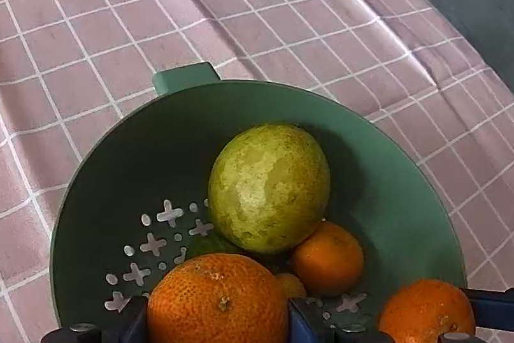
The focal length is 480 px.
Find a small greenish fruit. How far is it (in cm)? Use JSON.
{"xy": [271, 174], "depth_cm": 22.5}
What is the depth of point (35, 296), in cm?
24.3
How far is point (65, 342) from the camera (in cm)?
9.6
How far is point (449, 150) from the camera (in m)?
0.36
